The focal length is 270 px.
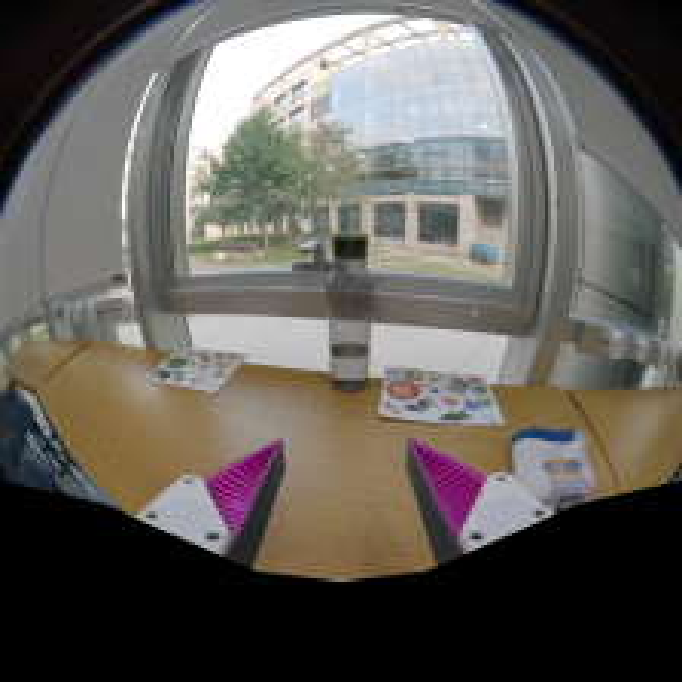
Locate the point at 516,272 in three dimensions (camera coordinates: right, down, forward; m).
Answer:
(0.345, -0.134, 0.432)

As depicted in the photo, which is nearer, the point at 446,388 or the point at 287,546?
the point at 287,546

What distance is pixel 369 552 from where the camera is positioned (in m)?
0.195

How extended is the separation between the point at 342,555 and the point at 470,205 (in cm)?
60.4

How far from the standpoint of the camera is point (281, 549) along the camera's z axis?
0.643 feet

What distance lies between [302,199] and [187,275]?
351 mm

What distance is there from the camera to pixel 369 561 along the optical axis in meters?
0.185

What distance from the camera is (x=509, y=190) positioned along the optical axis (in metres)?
0.401

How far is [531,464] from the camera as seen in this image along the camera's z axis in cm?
23.9

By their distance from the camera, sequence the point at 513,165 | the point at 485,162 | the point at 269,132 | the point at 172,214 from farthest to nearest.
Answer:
the point at 172,214 → the point at 269,132 → the point at 485,162 → the point at 513,165

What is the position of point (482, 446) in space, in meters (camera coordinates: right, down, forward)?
(0.198, 0.149, 0.315)

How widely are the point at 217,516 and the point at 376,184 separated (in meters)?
0.567

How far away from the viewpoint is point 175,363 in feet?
1.726

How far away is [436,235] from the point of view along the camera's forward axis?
1.605 ft

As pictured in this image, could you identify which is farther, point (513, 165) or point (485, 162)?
point (485, 162)

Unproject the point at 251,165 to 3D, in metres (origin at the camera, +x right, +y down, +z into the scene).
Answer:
(-0.212, -0.409, 0.500)

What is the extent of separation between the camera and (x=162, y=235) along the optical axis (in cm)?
53.5

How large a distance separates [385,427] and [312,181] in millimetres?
501

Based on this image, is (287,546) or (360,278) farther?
(360,278)

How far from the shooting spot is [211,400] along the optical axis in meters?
0.417

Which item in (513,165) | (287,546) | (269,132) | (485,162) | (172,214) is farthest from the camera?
(172,214)

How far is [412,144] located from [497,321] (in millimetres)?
399

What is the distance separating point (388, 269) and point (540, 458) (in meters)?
0.447
